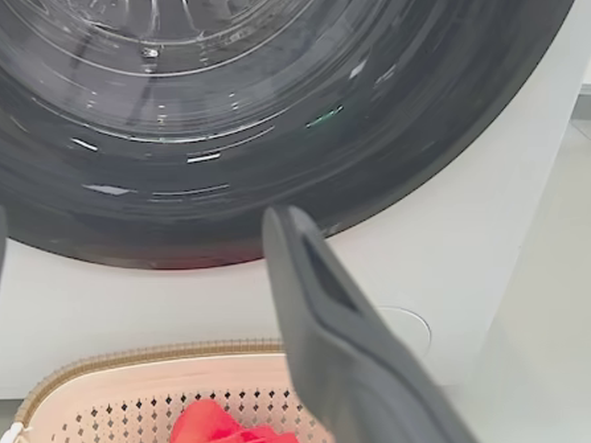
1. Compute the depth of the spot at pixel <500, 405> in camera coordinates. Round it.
Depth: 71 cm.
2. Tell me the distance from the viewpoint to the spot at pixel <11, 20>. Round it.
That's 40 cm.
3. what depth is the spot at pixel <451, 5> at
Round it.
Close to 40 cm.
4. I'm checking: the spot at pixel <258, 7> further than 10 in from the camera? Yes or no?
Yes.
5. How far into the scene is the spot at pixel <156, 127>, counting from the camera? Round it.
The spot at pixel <156, 127> sits about 45 cm away.
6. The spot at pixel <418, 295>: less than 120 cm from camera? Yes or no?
Yes.
